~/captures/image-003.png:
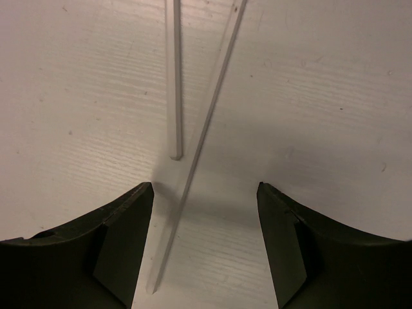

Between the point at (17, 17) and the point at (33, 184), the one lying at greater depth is the point at (33, 184).
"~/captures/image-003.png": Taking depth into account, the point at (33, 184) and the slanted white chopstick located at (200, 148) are 4.4 inches apart.
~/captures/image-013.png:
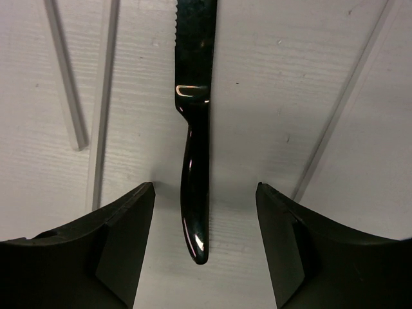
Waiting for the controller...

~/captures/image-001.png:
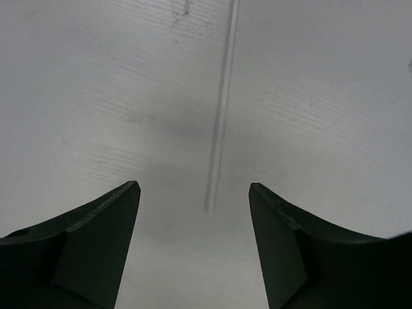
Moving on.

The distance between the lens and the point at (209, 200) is 9.1 inches.
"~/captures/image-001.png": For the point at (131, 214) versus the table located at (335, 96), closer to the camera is the point at (131, 214).
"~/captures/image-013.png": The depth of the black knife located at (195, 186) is 5.8 inches.
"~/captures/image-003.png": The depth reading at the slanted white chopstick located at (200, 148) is 5.8 inches.
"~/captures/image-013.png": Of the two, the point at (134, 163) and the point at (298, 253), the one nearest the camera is the point at (298, 253).
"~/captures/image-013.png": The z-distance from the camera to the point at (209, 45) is 4.9 inches.
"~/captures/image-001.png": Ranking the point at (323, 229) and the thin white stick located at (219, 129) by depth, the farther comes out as the thin white stick located at (219, 129).
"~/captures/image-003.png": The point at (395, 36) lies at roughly 4.8 inches from the camera.
